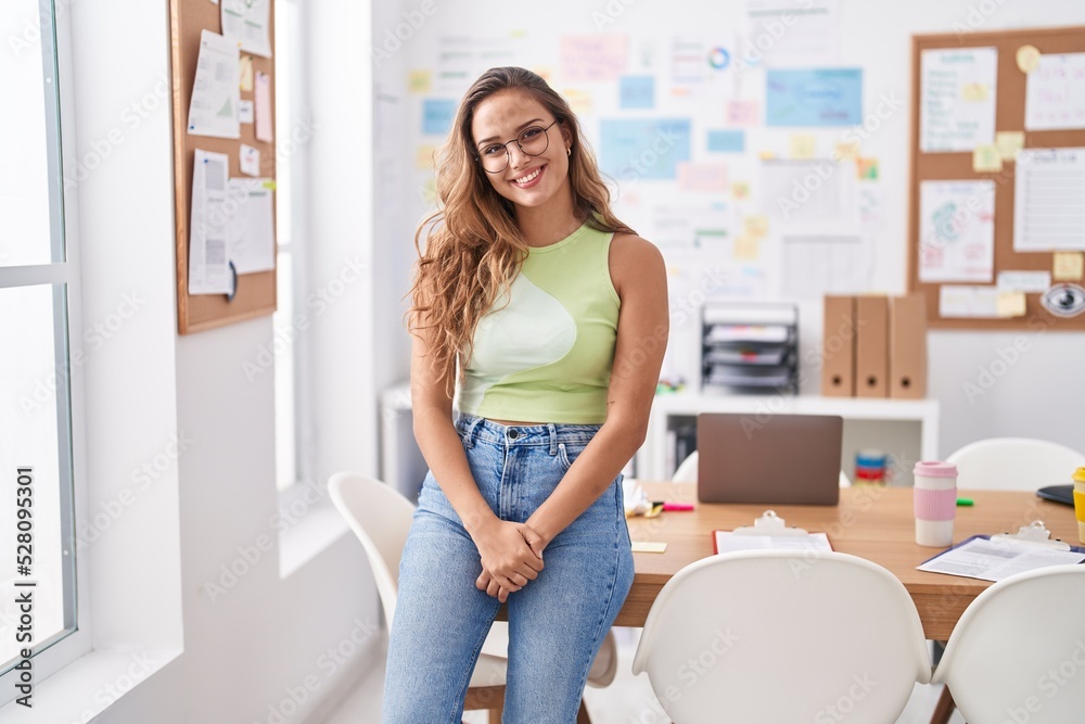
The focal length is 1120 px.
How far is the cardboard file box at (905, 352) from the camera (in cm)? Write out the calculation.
Opposite edges: (907, 294), (908, 399)
Actual size: about 32.2 cm
Size in the image = sqrt((908 - 907)^2 + (399 - 294)^2) = 105 px
Distance from the camera = focal length * actual size / size in the image = 1120 * 32.2 / 105 = 343.5 cm
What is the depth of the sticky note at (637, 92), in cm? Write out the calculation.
Opposite edges: (619, 92), (655, 92)
Actual size: about 12.2 cm
Size in the image = 655 - 619 = 36 px
Distance from the camera = focal length * actual size / size in the image = 1120 * 12.2 / 36 = 379.6 cm
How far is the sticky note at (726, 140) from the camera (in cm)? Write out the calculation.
Opposite edges: (707, 140), (745, 141)
Actual size: about 13.0 cm
Size in the image = sqrt((745 - 707)^2 + (141 - 140)^2) = 38 px
Distance from the camera = focal length * actual size / size in the image = 1120 * 13.0 / 38 = 383.2 cm
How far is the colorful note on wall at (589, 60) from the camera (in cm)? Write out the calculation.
Opposite edges: (559, 57), (628, 57)
Actual size: about 23.5 cm
Size in the image = 628 - 559 = 69 px
Distance from the camera = focal length * actual size / size in the image = 1120 * 23.5 / 69 = 381.4 cm
